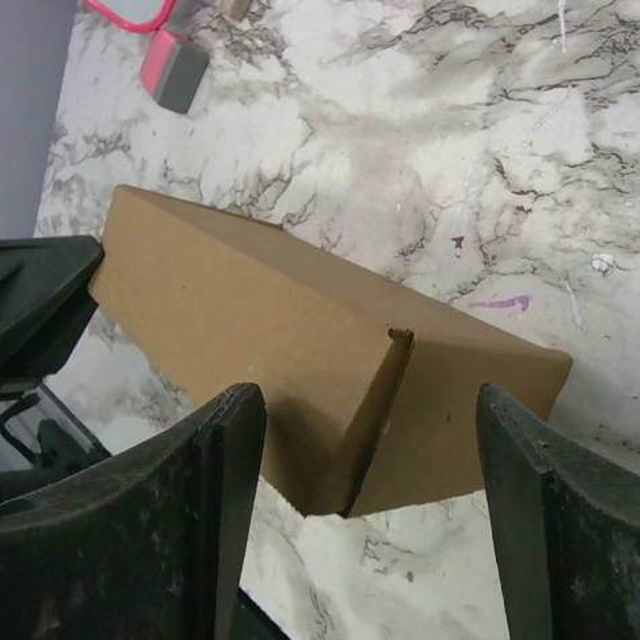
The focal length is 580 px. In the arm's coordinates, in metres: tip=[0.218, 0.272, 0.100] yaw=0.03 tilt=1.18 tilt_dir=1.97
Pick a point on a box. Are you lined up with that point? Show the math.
Box: pixel (242, 307)
Going straight down, the gripper lands at: (368, 396)
Gap right in the image ≈ -0.042 m
Gap up in the image ≈ 0.027 m
Image right, in the arm's axes = (cos(yaw), sin(yaw)) = (cos(0.03), sin(0.03)) = (1.000, 0.030)
Image up, in the arm's axes = (-sin(yaw), cos(yaw)) = (-0.030, 1.000)
Move = gap right × image right + gap up × image up = -0.042 × (1.000, 0.030) + 0.027 × (-0.030, 1.000) = (-0.043, 0.026) m
New position = tip + move = (0.218, 0.272) + (-0.043, 0.026) = (0.175, 0.298) m
Length of the move = √((-0.043)² + 0.026²) = 0.050 m
Lined up (within 0.02 m)? 0.050 ≥ 0.02, so no
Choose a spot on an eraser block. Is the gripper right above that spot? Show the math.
Eraser block: pixel (175, 63)
Going straight down, the gripper lands at: (368, 396)
Gap right in the image ≈ -0.223 m
Gap up in the image ≈ 0.223 m
Image right, in the arm's axes = (cos(yaw), sin(yaw)) = (cos(0.03), sin(0.03)) = (1.000, 0.030)
Image up, in the arm's axes = (-sin(yaw), cos(yaw)) = (-0.030, 1.000)
Move = gap right × image right + gap up × image up = -0.223 × (1.000, 0.030) + 0.223 × (-0.030, 1.000) = (-0.230, 0.216) m
New position = tip + move = (0.218, 0.272) + (-0.230, 0.216) = (-0.012, 0.488) m
Length of the move = √((-0.230)² + 0.216²) = 0.316 m
Lined up (within 0.02 m)? 0.316 ≥ 0.02, so no
